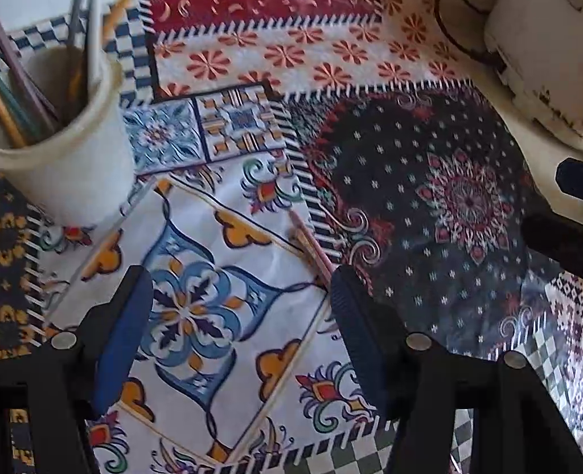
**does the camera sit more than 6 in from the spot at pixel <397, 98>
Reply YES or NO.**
YES

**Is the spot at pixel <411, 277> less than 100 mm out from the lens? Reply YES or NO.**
NO

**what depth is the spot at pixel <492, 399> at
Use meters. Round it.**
Roughly 0.07 m from the viewpoint.

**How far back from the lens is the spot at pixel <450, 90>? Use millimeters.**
That's 331 mm.

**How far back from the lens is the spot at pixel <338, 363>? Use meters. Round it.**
The depth is 0.21 m.

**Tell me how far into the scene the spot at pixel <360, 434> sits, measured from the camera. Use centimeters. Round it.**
20 cm.

